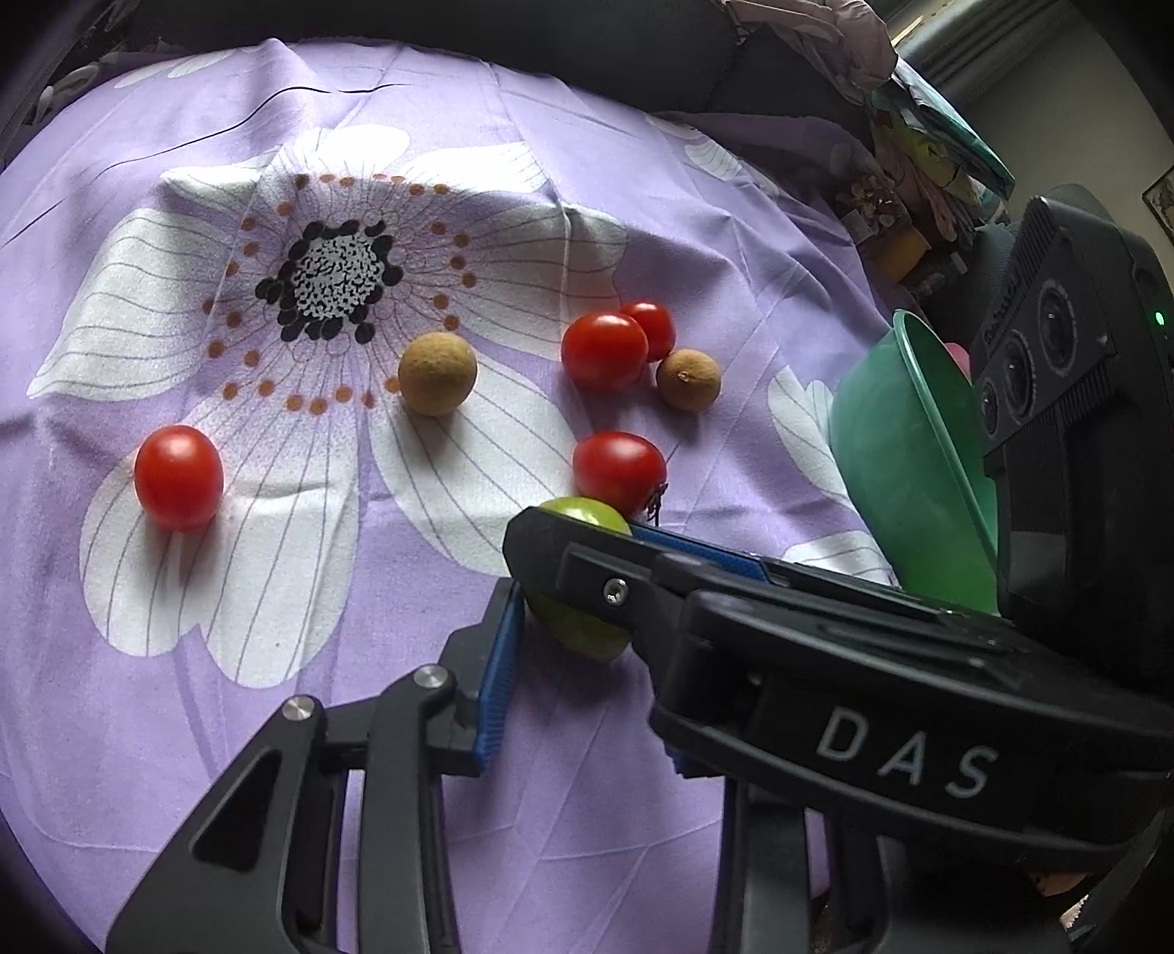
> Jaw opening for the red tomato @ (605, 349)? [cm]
~3.1 cm
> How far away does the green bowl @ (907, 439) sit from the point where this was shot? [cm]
~17.1 cm
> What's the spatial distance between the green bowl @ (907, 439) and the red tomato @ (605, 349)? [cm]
~14.6 cm
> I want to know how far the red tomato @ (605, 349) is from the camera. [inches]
~6.0 in
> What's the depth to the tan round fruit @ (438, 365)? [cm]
~12.2 cm
